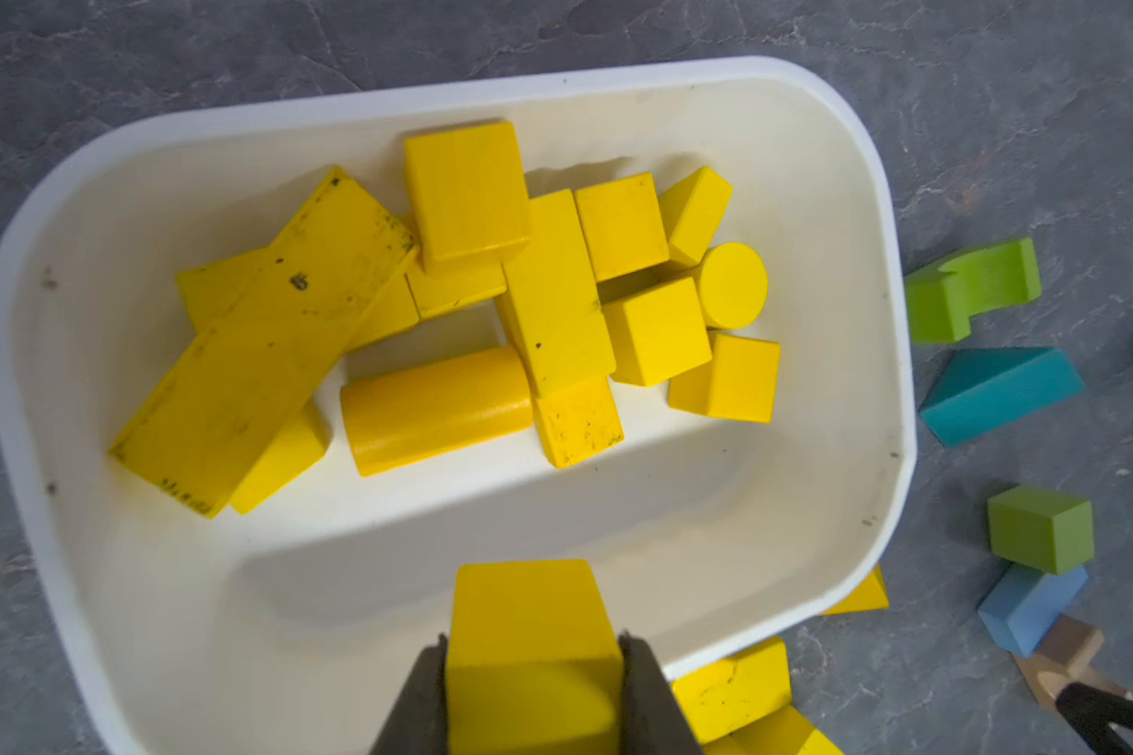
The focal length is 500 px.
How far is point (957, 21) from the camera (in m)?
0.250
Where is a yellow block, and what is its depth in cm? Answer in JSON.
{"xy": [520, 599], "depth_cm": 9.2}
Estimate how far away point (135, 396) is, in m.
0.138
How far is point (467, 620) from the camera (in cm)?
8.8
